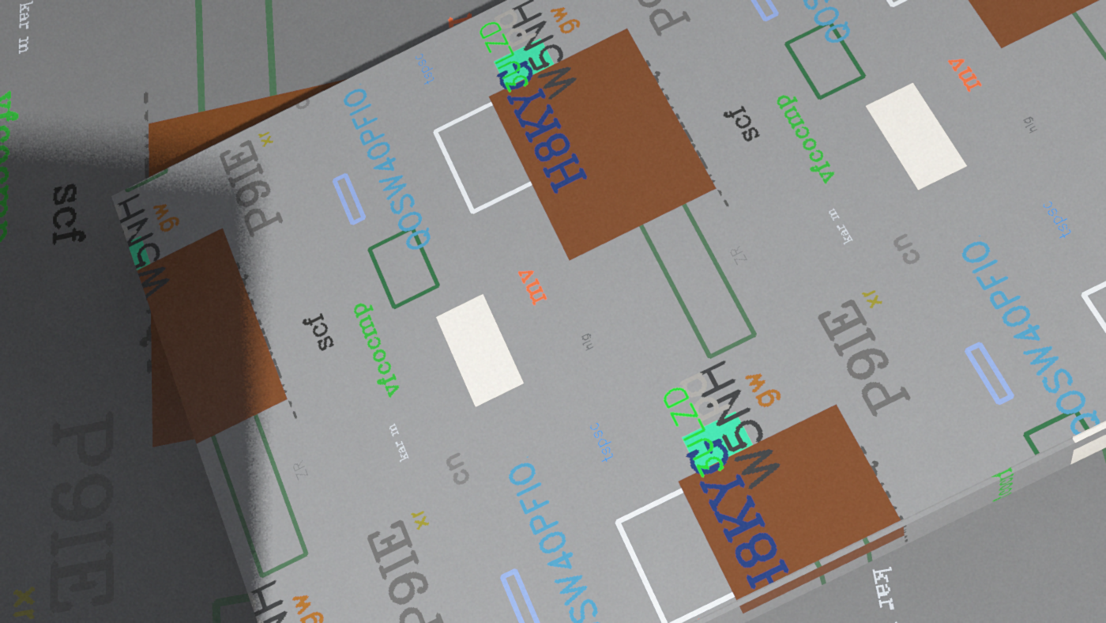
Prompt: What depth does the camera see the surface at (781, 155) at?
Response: About 14.3 in

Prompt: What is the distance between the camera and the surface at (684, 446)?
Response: About 13.5 in

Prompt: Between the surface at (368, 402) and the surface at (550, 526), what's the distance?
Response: About 2.0 in

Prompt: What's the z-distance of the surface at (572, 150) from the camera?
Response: About 14.8 in

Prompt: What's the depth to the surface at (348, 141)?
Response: About 15.3 in

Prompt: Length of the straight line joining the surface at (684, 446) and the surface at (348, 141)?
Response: About 4.4 in

